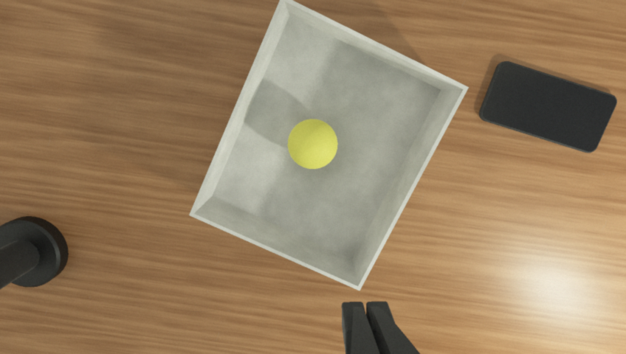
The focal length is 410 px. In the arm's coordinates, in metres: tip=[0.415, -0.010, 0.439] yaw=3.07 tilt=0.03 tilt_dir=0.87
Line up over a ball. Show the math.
Ball: pixel (312, 144)
Spot straight below the gripper: (333, 161)
Offset right in the image: about -0.024 m
Offset up in the image: about 0.028 m
Image right, in the arm's axes = (cos(yaw), sin(yaw)) = (cos(3.07), sin(3.07)) = (-0.997, 0.072)
Image up, in the arm's axes = (-sin(yaw), cos(yaw)) = (-0.072, -0.997)
Move = offset right * image right + offset up * image up = -0.024 * (-0.997, 0.072) + 0.028 * (-0.072, -0.997) = (0.022, -0.030) m
New position = tip + move = (0.415, -0.010) + (0.022, -0.030) = (0.437, -0.040) m
Distance to move = sqrt(0.022^2 + (-0.030)^2) = 0.037 m
Already lined up (within 0.02 m)? 0.037 >= 0.02, so no
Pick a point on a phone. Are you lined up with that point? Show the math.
Phone: pixel (547, 107)
Spot straight below the gripper: (333, 161)
Offset right in the image: about 0.249 m
Offset up in the image: about 0.061 m
Image right, in the arm's axes = (cos(yaw), sin(yaw)) = (cos(3.07), sin(3.07)) = (-0.997, 0.072)
Image up, in the arm's axes = (-sin(yaw), cos(yaw)) = (-0.072, -0.997)
Move = offset right * image right + offset up * image up = 0.249 * (-0.997, 0.072) + 0.061 * (-0.072, -0.997) = (-0.253, -0.043) m
New position = tip + move = (0.415, -0.010) + (-0.253, -0.043) = (0.162, -0.053) m
Distance to move = sqrt((-0.253)^2 + (-0.043)^2) = 0.257 m
Lined up (within 0.02 m)? 0.257 >= 0.02, so no
